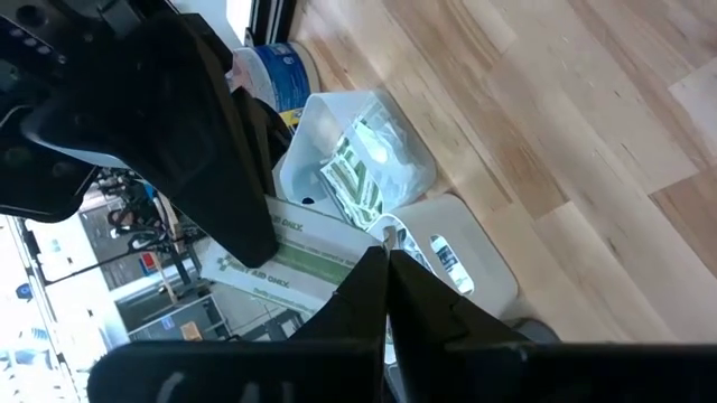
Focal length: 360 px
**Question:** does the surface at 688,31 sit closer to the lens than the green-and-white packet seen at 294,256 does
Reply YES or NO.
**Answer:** NO

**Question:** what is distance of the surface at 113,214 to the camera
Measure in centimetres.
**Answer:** About 345.4 centimetres from the camera.

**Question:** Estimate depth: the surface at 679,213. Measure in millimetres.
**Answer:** Looks like 219 millimetres.

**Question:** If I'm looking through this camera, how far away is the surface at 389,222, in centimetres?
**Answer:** 34.2 centimetres from the camera.

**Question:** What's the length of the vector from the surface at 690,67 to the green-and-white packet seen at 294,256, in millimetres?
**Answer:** Best guess: 229 millimetres.

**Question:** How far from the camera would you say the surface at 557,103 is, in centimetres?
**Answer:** It's 25.3 centimetres away.

